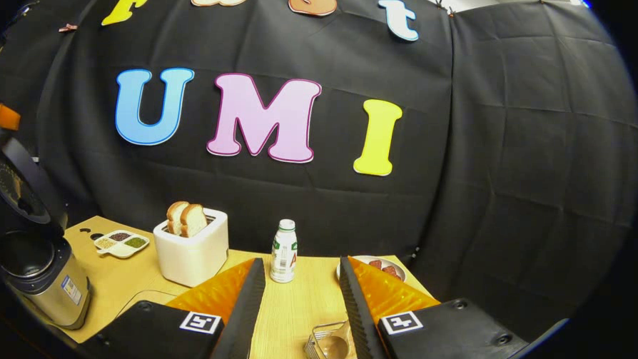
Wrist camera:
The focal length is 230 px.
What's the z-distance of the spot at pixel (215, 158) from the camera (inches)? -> approximately 28.0 inches
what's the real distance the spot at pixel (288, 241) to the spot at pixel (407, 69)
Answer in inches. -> approximately 34.8 inches
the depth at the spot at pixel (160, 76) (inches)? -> approximately 23.5 inches
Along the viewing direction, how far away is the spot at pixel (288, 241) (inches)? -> approximately 21.0 inches
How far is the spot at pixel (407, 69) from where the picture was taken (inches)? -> approximately 32.7 inches
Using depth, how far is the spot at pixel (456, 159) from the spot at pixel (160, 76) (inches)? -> approximately 50.0 inches
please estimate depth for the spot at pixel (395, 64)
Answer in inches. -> approximately 32.0 inches
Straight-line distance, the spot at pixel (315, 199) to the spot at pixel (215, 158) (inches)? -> approximately 15.1 inches
